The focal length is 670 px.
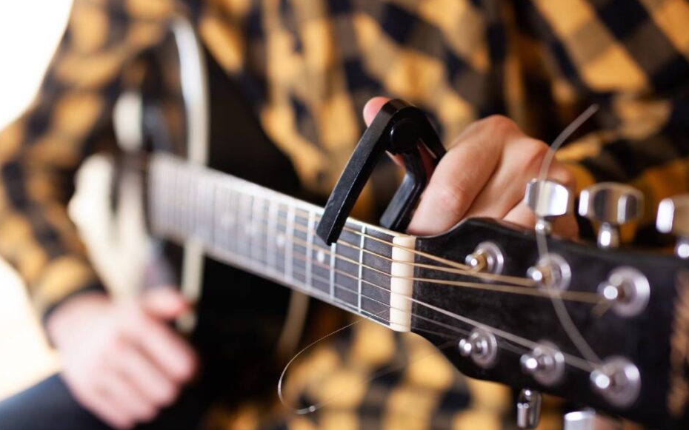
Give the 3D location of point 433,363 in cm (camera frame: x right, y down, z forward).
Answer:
(8, 13, 59)

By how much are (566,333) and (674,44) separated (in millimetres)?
294

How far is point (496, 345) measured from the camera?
33 cm

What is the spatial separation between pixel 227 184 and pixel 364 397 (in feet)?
0.80

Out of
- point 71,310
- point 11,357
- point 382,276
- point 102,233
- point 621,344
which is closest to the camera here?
point 621,344

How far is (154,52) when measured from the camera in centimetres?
85

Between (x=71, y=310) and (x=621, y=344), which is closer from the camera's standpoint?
(x=621, y=344)

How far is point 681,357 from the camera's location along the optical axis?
0.87 feet

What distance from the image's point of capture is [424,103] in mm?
574

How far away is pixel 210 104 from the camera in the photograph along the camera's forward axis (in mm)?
760

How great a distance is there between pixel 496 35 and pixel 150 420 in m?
0.50

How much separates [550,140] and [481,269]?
0.69 ft

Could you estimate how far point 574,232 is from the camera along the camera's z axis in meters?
0.35

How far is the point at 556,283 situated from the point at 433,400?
0.31 meters

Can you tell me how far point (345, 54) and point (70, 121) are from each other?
16.2 inches

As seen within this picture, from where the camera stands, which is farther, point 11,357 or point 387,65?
point 11,357

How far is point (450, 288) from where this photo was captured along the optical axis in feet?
1.13

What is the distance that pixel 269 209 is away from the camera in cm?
54

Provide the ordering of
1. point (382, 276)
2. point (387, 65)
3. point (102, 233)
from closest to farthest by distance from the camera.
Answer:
point (382, 276) < point (387, 65) < point (102, 233)

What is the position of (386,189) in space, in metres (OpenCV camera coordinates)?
(0.04, -0.02, 0.58)

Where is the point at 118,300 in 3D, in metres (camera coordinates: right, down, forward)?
(-0.28, 0.11, 0.83)

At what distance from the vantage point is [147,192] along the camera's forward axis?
0.84 meters

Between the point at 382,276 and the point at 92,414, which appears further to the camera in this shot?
the point at 92,414
